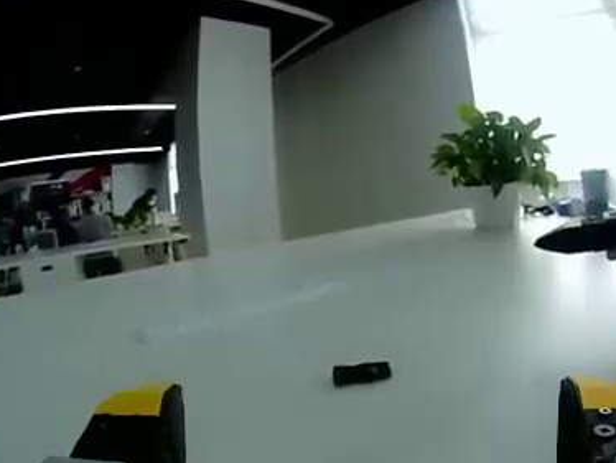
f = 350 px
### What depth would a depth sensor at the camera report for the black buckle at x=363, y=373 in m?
That's 0.243 m.

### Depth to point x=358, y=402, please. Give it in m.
About 0.214 m.

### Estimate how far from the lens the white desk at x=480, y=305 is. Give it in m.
Around 0.354 m.

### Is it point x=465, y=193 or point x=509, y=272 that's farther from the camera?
Point x=465, y=193, by depth.

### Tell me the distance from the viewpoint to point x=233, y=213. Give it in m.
That's 2.817 m.

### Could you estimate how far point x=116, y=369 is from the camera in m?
About 0.283 m.

